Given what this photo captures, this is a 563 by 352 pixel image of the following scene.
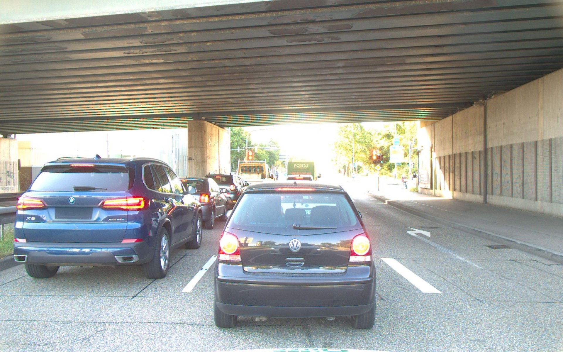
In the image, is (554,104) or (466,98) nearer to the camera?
(554,104)

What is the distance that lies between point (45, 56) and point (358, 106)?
1848 cm

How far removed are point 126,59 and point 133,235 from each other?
34.0 ft

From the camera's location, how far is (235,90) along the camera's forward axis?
2112cm

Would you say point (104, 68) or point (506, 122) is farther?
point (506, 122)

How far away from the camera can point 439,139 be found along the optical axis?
30016mm

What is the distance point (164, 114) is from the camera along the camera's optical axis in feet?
103

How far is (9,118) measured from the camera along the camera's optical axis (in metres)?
30.1

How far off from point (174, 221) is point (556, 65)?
1501cm

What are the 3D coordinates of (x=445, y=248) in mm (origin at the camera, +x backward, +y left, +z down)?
(-10499, -3537, 1579)

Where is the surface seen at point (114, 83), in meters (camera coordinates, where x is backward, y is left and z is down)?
(-19.05, 6.91, -3.42)

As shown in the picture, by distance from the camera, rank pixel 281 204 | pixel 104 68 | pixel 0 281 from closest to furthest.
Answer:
pixel 281 204, pixel 0 281, pixel 104 68

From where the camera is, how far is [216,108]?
87.5 feet

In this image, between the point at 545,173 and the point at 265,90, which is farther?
the point at 265,90

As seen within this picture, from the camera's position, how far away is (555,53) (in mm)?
15002

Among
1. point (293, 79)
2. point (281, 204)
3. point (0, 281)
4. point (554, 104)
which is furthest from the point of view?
point (293, 79)

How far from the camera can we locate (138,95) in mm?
22083

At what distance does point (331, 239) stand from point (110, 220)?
3.27m

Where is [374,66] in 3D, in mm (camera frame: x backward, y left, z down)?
(-16662, -3095, -3573)

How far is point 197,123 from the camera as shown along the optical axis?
30083 mm

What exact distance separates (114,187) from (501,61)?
1411cm

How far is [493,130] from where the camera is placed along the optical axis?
20723 millimetres

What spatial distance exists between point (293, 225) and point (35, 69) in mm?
14958
